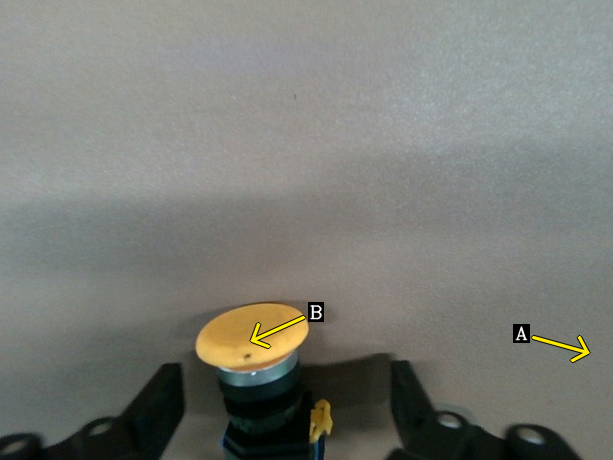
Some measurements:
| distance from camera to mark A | 15 centimetres |
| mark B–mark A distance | 13 centimetres |
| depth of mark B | 13 centimetres |
